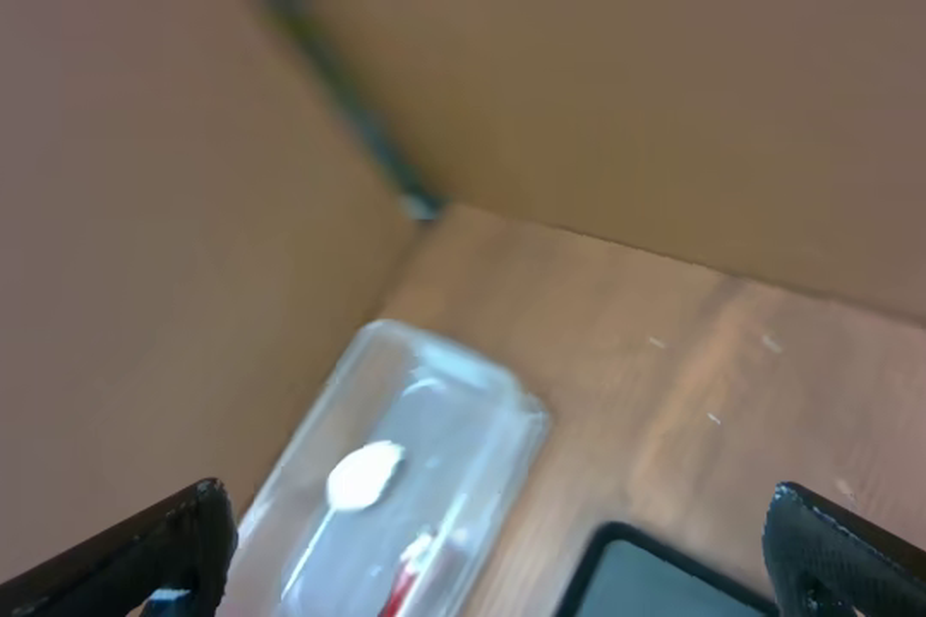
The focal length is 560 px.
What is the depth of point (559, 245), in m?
0.67
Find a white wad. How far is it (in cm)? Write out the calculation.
Position in the image: (366, 477)
Opposite edges: (331, 508), (395, 444)
Span in pixels = sqrt((395 - 331)^2 + (508 - 444)^2) = 91 px
True span: about 9.1 cm
Distance from the camera = focal length * true span / span in pixels = 560 * 9.1 / 91 = 56.0 cm
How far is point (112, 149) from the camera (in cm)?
42.1
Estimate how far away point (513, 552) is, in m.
0.52
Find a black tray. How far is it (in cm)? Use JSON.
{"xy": [659, 585], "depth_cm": 46.1}
